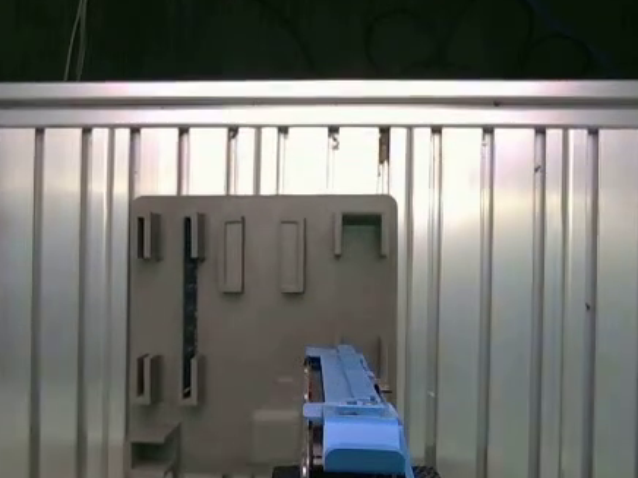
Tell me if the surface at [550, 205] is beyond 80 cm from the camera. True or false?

False.

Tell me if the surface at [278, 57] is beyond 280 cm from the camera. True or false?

False.

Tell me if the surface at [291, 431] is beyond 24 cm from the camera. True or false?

True.

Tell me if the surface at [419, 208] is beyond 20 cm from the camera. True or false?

True.

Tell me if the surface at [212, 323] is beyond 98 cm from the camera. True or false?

False.

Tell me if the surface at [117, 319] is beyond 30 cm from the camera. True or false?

True.

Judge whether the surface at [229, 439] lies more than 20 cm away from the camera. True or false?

True.

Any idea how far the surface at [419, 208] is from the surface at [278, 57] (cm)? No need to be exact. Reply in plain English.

It's about 97 cm.

